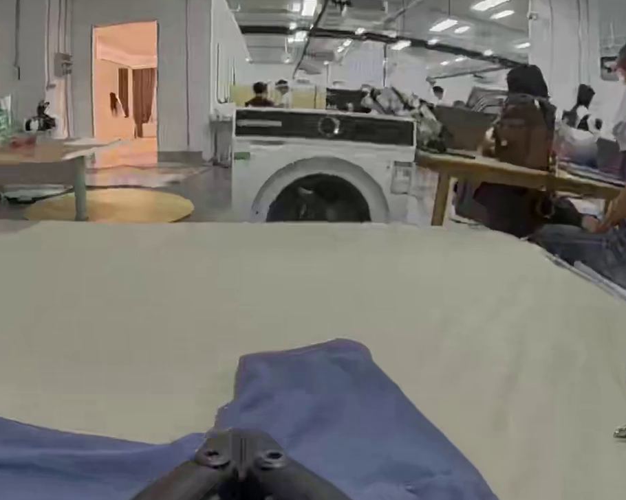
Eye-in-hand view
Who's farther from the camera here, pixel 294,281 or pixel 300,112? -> Pixel 300,112
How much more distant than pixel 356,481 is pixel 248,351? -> Approximately 15.6 cm
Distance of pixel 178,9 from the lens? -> Approximately 509.0 cm
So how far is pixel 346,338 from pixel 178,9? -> Approximately 634.9 cm
